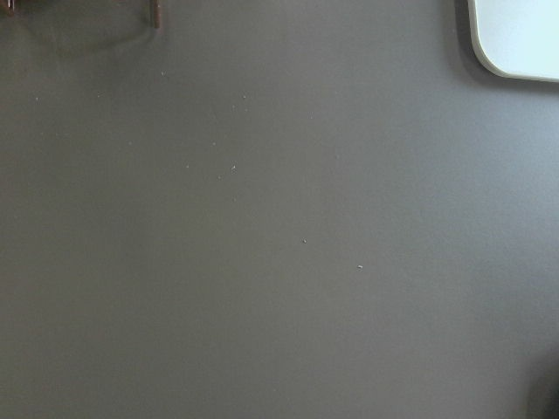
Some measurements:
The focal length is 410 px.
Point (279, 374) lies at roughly 26 centimetres from the camera.
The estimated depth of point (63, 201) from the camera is 22 centimetres.
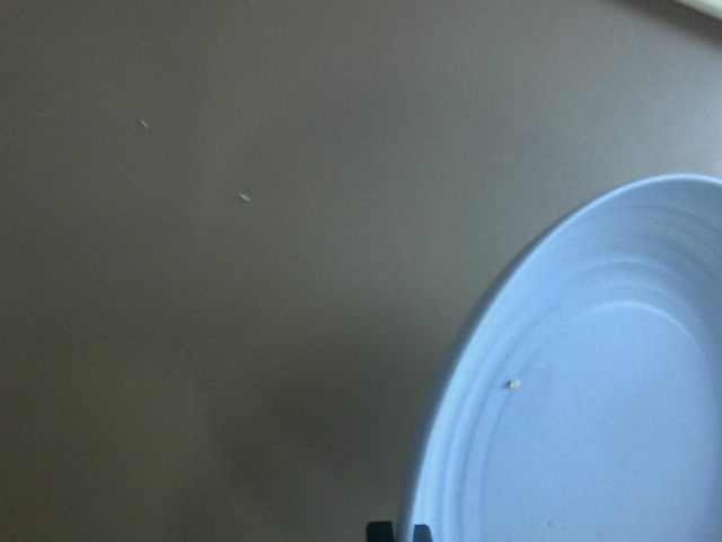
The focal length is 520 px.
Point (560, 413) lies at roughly 20 centimetres from the camera.
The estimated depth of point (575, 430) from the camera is 20 centimetres.
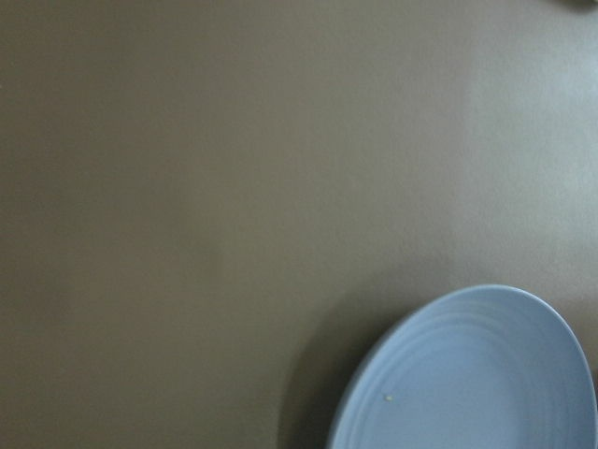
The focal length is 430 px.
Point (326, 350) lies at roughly 26 centimetres from the camera.
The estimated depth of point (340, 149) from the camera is 26 centimetres.
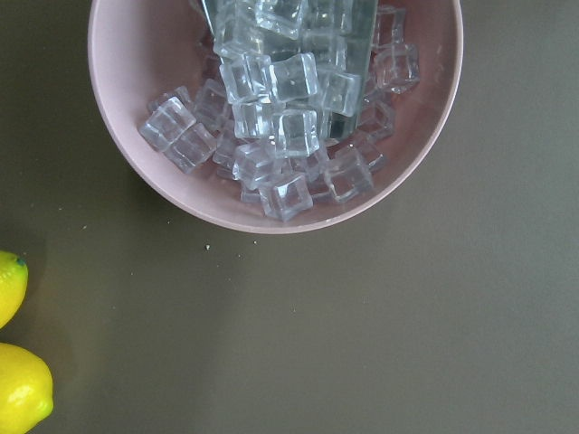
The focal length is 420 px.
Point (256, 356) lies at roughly 33 centimetres from the camera.
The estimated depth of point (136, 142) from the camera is 24 centimetres.
